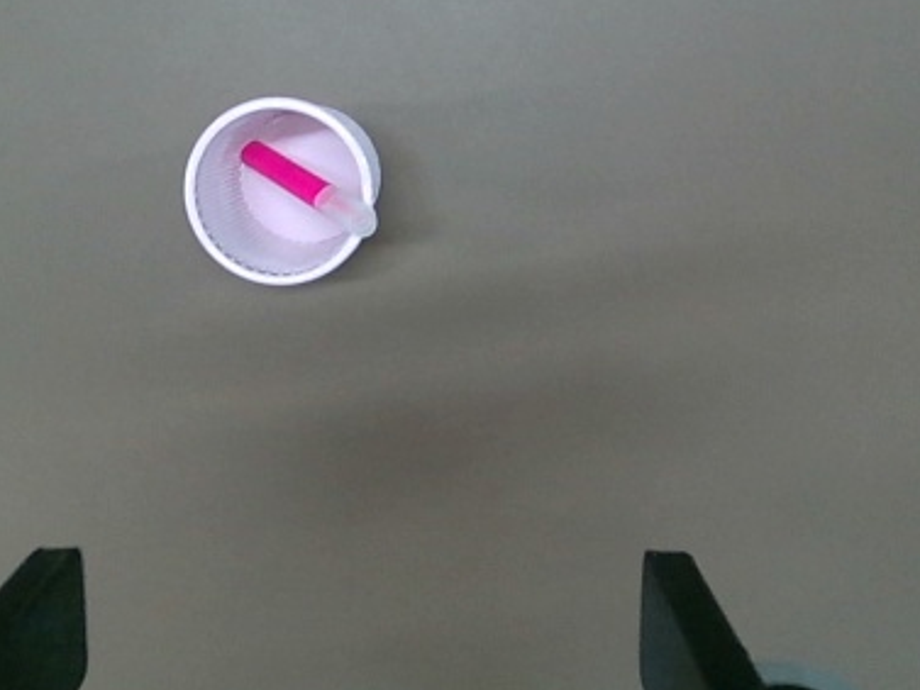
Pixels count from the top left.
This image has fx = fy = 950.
> distance from fingertips to the pink cup located at (213, 232) in centimeters?
31.4 centimetres from the fingertips.
